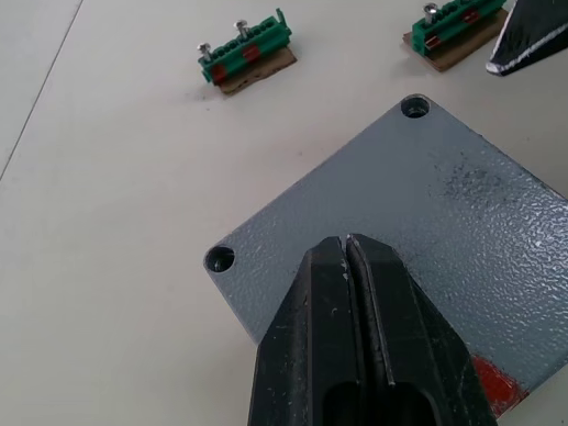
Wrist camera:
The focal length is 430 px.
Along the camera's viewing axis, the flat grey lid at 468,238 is 10.0 cm out.
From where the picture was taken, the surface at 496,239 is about 9.8 cm away.
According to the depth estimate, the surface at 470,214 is 10.3 cm from the camera.
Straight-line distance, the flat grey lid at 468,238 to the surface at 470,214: 0.6 cm.
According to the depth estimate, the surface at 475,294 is 9.4 cm from the camera.
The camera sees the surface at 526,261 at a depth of 9.3 cm.
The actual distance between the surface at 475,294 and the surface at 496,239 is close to 1.4 cm.
